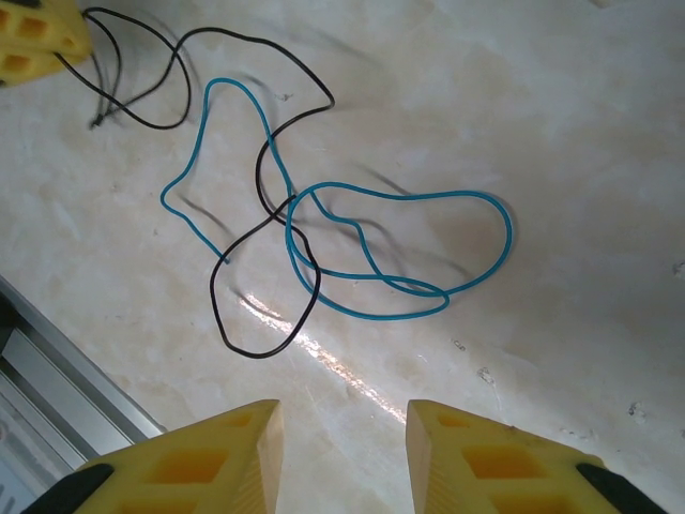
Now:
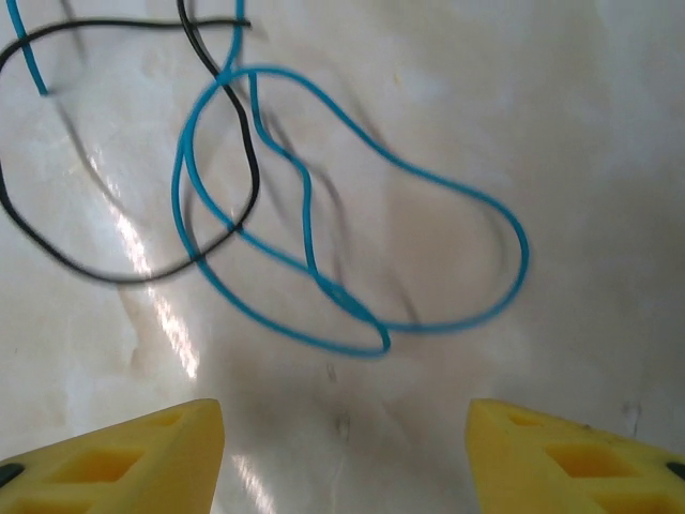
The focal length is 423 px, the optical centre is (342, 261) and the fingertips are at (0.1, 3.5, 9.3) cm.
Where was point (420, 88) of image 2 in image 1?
[414, 159]
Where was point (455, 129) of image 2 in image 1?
[443, 165]
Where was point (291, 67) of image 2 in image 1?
[328, 181]
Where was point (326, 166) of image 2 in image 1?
[371, 217]
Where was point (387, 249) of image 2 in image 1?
[429, 245]
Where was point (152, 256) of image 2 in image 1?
[293, 320]
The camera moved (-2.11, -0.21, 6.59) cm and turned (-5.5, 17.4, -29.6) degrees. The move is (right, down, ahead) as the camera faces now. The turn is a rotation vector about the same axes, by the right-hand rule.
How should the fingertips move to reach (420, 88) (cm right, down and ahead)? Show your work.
Match in image 1: (414, 159)
Lens distortion: small
With the camera's turn undone = (414, 159) rotated by (5.5, -17.4, 29.6) degrees = (342, 136)
Disparity in x = 342 - 420 = -78 px
Pixels from centre = 342 - 342 = 0 px
Depth = (focal length × move right - pixels from centre × move ahead) / disparity = (423 × (-2.11) - 0 × 6.59) / (-78) = (-892.53 - 0) / (-78) = -892.53 / (-78) = 11.4 cm
Right of the camera = (x - centre x) × depth / focal length = (420 - 342) × 11.4 / 423 = 2.1 cm
Down from the camera = (y - centre y) × depth / focal length = (88 - 261) × 11.4 / 423 = -4.7 cm
From the fingertips = (right, down, depth) - fingertips = (2.1, -4.7, 11.4) - (0.1, 3.5, 9.3) = (2.0, -8.2, 2.1) cm
If I closed now, would that point be between the fingertips? no
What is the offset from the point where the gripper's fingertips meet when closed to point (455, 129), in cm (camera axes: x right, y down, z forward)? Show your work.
Match in image 1: (443, 165)
Lens distortion: small
With the camera's turn undone = (443, 165) rotated by (5.5, -17.4, 29.6) degrees = (362, 157)
Disparity in x = 362 - 455 = -93 px
Pixels from centre = 362 - 342 = 20 px
Depth = (focal length × move right - pixels from centre × move ahead) / disparity = (423 × (-2.11) - 20 × 6.59) / (-93) = (-892.53 - 131.8) / (-93) = -1024.33 / (-93) = 11.0 cm
Right of the camera = (x - centre x) × depth / focal length = (455 - 342) × 11.0 / 423 = 2.9 cm
Down from the camera = (y - centre y) × depth / focal length = (129 - 261) × 11.0 / 423 = -3.4 cm
From the fingertips = (right, down, depth) - fingertips = (2.9, -3.4, 11.0) - (0.1, 3.5, 9.3) = (2.8, -6.9, 1.7) cm
If I closed now, would that point be between the fingertips? no
